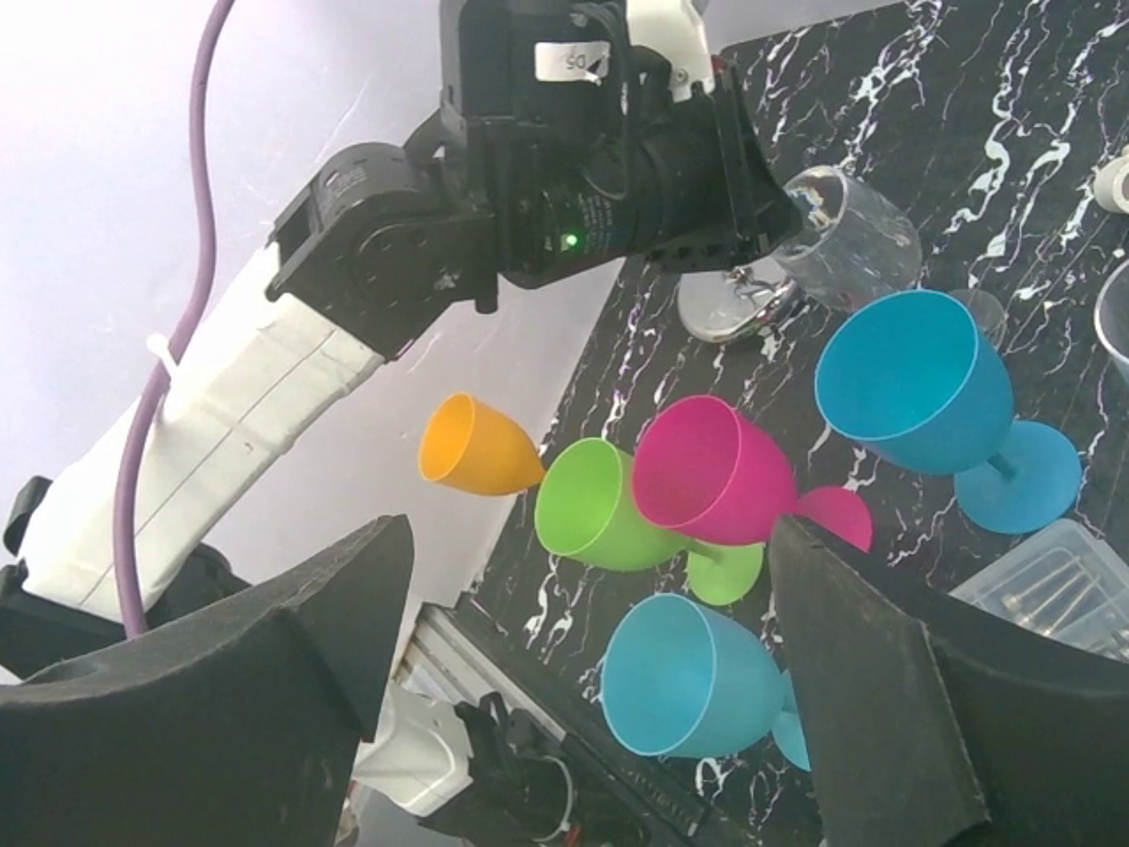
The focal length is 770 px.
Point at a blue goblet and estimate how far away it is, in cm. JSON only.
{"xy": [912, 374], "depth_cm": 42.7}
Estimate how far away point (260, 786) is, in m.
0.084
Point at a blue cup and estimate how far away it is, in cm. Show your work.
Pixel: (688, 683)
Edge pixels: (607, 650), (772, 728)
Size in pixels = sqrt((772 - 607)^2 + (728 - 650)^2) = 183 px
Physical size: about 10.1 cm
Distance from the camera = focal length * physical size / size in pixels = 770 * 10.1 / 183 = 42.5 cm
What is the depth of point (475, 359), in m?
0.870
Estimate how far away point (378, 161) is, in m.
0.313
